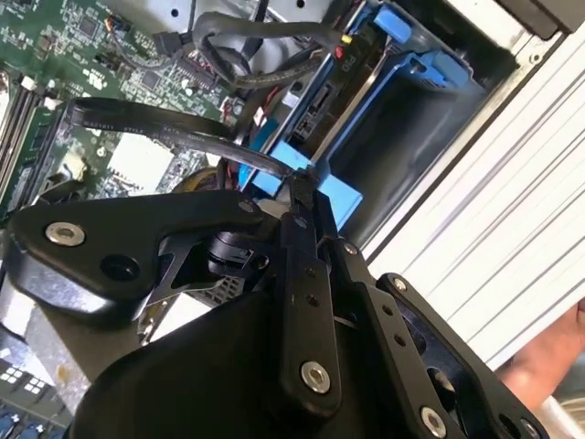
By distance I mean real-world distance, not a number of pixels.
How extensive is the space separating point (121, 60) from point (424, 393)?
0.318 metres

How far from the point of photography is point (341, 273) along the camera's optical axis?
0.362 ft

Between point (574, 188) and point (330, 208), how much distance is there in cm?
31.2

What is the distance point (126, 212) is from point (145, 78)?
25.4 centimetres

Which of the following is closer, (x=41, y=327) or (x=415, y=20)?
(x=41, y=327)

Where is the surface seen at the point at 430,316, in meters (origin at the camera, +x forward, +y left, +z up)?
(0.106, -0.041, -0.029)

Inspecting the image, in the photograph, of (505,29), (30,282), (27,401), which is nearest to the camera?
(30,282)

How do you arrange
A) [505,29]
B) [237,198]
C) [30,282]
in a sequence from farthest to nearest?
[505,29]
[237,198]
[30,282]

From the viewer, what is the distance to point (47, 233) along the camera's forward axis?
0.067 meters

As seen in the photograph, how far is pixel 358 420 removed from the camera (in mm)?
67

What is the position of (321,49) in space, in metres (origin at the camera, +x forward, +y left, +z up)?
(0.191, -0.016, 0.089)

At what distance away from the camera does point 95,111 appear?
132 mm

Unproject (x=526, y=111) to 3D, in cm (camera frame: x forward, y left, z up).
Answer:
(31.0, -20.3, 9.3)

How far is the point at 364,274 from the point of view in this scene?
0.367 feet

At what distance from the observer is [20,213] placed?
6.7 cm

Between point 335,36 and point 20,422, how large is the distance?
1.189 ft

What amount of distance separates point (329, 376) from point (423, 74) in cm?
18.0

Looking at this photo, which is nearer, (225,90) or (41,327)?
(41,327)

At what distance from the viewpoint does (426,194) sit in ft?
0.560

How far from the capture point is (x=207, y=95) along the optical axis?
11.71 inches

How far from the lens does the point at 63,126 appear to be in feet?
1.014

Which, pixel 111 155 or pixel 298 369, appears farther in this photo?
pixel 111 155
